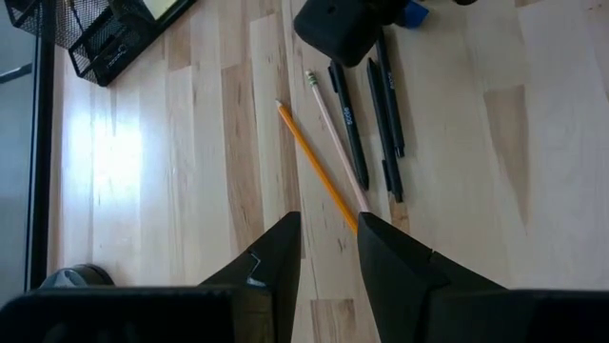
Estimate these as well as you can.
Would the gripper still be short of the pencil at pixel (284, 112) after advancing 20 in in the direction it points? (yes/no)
no
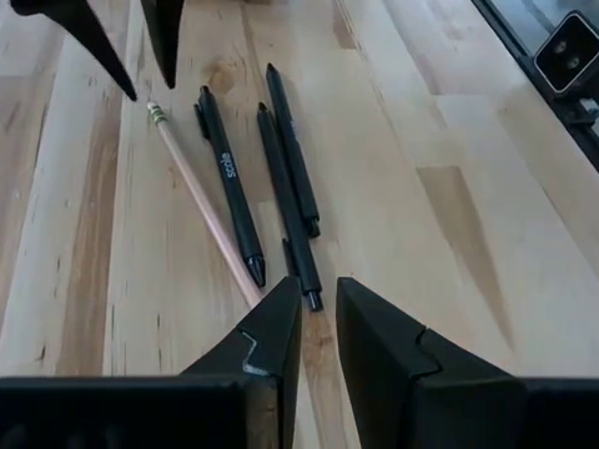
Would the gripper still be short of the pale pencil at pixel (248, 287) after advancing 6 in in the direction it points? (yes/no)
no
